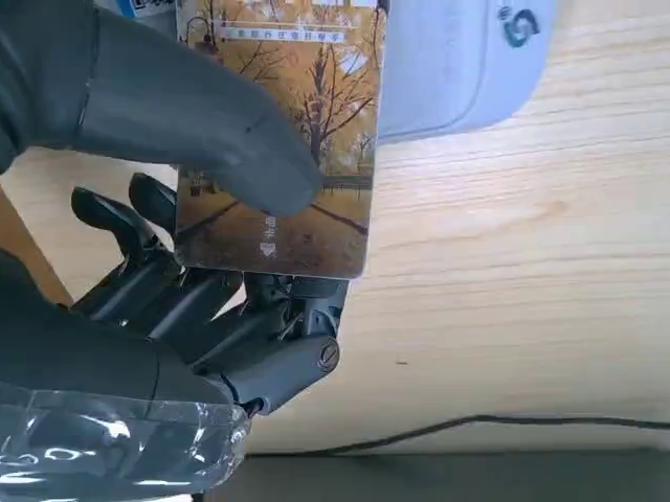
The spot at pixel <288, 83> and the card @ <342, 126> are 17 millimeters apart.
In camera coordinates, the spot at pixel <84, 233> has a depth of 230 millimeters.
The card @ <342, 126> has a depth from the camera of 114 millimeters.
The distance of the spot at pixel <287, 76> from the spot at pixel <352, 162> is about 27 millimeters.
The camera is separated from the spot at pixel <270, 73> by 112 millimeters.
The camera is separated from the spot at pixel <329, 168> by 116 millimeters.
The distance between the camera and the spot at pixel <284, 61> comes out to 111 millimeters.
